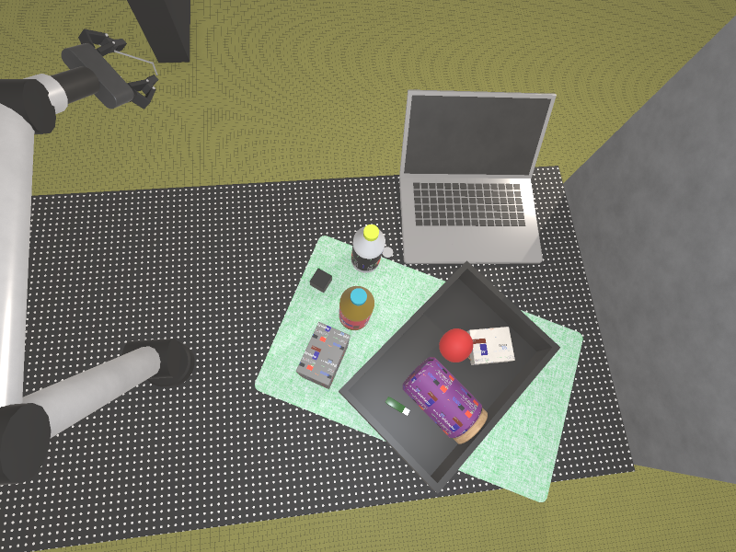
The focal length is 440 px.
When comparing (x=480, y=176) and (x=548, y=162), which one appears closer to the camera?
(x=480, y=176)

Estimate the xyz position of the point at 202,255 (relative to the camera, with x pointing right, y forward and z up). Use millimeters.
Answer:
(-367, 984, 46)

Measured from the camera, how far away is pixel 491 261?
3.342 feet

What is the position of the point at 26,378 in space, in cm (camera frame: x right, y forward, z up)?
(-68.3, 88.5, -20.5)

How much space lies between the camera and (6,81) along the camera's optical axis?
57.9 cm

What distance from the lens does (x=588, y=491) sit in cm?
149.6

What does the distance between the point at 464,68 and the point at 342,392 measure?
65.36 inches

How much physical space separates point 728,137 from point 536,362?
51.2 cm

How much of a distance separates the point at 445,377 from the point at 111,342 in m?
0.683

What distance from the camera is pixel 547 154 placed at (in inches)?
73.45

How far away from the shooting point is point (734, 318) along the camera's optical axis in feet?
2.486

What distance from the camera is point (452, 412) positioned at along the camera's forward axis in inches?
31.80

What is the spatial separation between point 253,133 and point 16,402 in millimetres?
1530

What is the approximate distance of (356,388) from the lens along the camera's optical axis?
924 mm

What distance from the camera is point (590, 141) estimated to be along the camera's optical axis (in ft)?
6.234

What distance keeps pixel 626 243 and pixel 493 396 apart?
1.533 ft

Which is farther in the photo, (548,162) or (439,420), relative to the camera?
(548,162)

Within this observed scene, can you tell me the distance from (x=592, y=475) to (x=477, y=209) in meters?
0.621

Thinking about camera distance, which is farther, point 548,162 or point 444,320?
point 548,162

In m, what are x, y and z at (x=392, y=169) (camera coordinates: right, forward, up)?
(0.098, 1.789, 0.429)

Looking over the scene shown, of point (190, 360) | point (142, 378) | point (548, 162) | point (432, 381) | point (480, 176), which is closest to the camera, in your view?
point (142, 378)

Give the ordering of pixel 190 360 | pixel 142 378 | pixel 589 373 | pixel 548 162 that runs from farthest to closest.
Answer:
pixel 548 162, pixel 589 373, pixel 190 360, pixel 142 378

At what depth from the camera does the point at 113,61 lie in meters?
1.836
